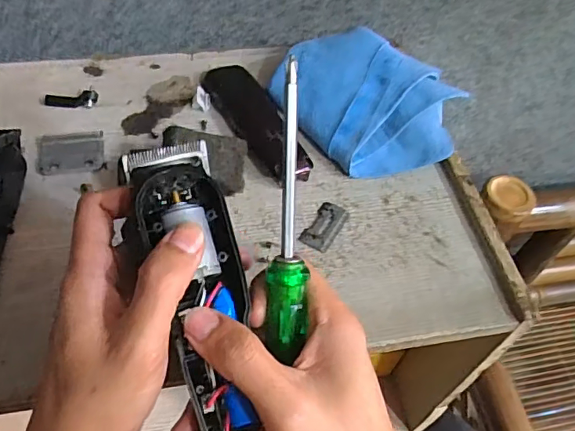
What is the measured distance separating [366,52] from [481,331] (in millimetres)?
232

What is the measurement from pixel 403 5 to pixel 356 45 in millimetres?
129

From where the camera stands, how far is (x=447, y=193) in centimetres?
38.8

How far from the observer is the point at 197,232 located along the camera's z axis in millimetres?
254

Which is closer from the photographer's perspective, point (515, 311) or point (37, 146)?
point (515, 311)

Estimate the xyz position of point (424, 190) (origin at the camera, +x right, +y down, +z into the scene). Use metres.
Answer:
(0.105, -0.020, 0.392)

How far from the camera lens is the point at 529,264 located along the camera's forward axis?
868mm

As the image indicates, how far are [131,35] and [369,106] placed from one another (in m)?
0.247

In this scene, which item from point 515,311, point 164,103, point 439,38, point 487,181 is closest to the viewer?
point 515,311

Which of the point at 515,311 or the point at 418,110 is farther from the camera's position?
the point at 418,110

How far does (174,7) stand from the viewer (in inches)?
18.63

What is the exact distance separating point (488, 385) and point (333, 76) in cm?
58.9

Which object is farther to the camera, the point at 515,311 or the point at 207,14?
the point at 207,14

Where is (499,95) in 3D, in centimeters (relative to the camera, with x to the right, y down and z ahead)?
(26.3, -14.9, 63.2)

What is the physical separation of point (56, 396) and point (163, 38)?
0.365 m

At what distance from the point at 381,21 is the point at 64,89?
12.39 inches

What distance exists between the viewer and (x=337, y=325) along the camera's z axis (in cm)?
25.7

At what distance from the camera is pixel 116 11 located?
0.464 meters

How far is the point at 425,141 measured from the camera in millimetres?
397

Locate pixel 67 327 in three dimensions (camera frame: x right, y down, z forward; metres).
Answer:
(-0.102, 0.052, 0.235)

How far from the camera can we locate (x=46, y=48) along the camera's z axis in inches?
18.88

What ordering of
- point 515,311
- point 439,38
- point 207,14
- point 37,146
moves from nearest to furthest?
point 515,311 < point 37,146 < point 207,14 < point 439,38

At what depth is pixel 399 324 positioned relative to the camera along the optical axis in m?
0.327
